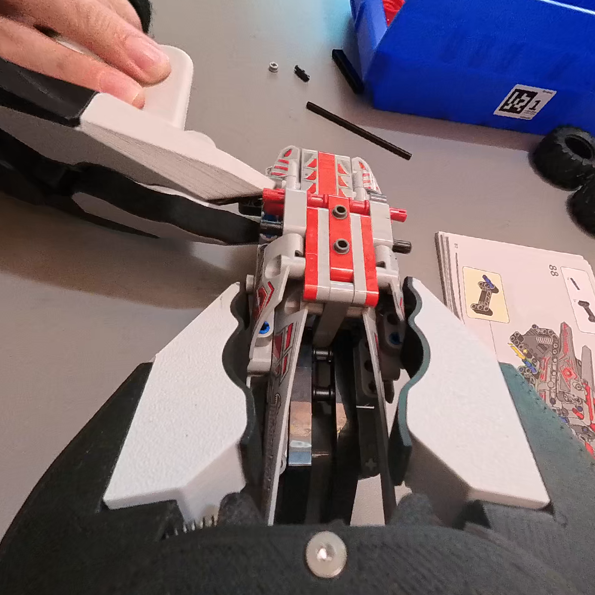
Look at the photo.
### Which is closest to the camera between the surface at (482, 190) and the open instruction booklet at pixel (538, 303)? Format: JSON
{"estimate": "open instruction booklet at pixel (538, 303)"}

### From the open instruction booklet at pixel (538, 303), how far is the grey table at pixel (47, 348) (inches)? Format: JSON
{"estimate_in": 11.7}

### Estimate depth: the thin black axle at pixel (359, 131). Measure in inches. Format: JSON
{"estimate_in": 11.2}

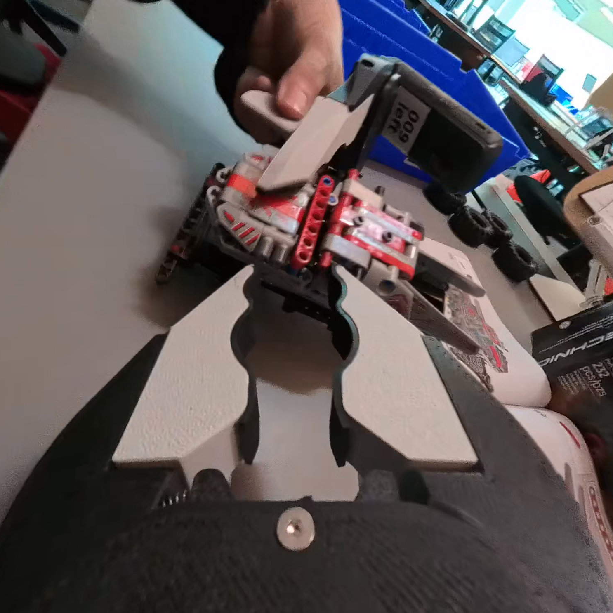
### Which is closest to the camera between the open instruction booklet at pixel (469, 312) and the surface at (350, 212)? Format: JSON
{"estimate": "surface at (350, 212)"}

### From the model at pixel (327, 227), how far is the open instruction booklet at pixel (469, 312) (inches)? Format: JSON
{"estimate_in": 9.8}

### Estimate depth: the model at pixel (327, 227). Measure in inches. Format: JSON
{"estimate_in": 6.2}

